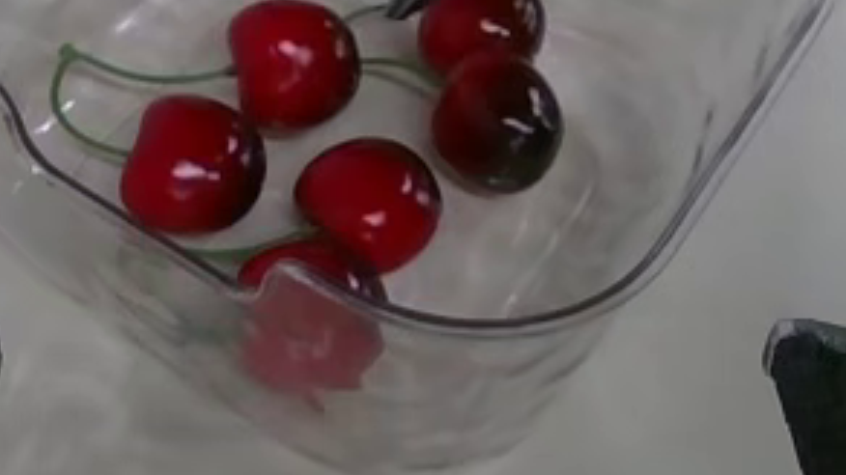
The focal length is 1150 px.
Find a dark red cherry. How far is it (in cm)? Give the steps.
Pixel: (198, 154)
Opposite edges: (130, 146), (259, 189)
Apparent span = √((259 − 130)² + (189 − 146)²) = 136 px
True span ≈ 3.0 cm
Distance from the camera = focal length × true span / apparent span = 1150 × 3.0 / 136 = 25.4 cm
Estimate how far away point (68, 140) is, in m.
0.27
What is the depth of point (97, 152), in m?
0.27
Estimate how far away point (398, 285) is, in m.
0.26
